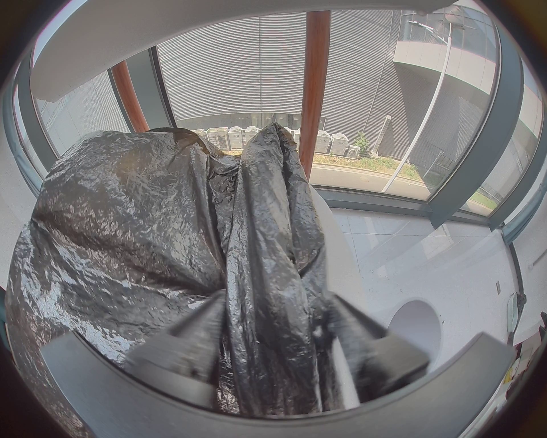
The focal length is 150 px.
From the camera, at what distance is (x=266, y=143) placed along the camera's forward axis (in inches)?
5.31

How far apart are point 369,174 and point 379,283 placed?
0.498m

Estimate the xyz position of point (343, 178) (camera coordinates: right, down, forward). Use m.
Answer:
(0.339, -0.197, 0.667)

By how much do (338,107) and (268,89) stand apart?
0.247m

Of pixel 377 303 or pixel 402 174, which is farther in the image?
pixel 402 174

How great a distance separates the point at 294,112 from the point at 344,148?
250 millimetres

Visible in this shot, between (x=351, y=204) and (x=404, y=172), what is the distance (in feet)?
1.118

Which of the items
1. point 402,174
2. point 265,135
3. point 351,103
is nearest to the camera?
point 265,135

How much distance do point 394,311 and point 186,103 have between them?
44.22 inches

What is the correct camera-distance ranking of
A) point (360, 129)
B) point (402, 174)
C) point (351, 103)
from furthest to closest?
point (402, 174), point (360, 129), point (351, 103)

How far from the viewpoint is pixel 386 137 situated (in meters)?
0.467

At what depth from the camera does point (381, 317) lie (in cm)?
41.3

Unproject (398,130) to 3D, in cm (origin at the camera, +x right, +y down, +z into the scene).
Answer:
(50.3, -36.0, 42.7)

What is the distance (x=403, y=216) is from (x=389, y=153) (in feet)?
1.311

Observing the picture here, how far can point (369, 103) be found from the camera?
379mm

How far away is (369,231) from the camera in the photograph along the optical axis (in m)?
0.629

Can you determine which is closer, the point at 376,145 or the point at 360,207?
the point at 376,145

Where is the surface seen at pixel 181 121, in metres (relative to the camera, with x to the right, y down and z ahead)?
(-0.373, -0.399, 0.471)

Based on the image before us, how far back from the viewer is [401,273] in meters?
0.504

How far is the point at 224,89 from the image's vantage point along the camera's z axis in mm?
388

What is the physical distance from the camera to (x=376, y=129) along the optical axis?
0.449 meters

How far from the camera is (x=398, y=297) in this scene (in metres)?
0.447

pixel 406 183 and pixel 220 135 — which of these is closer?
pixel 220 135
